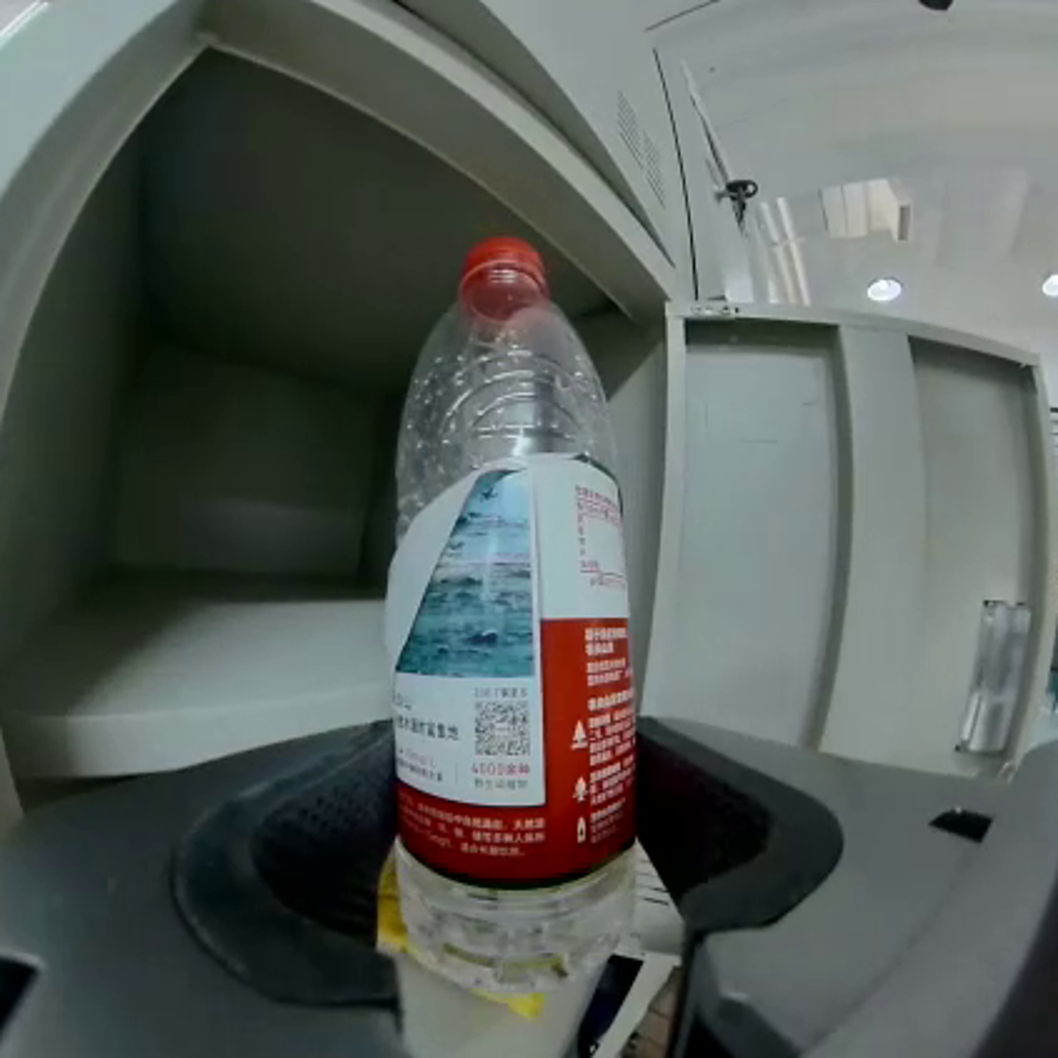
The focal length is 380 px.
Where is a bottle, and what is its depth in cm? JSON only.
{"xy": [511, 599], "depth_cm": 6.8}
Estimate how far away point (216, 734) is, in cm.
9.4
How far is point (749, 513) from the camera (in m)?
0.186
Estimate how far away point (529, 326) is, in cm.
8.6
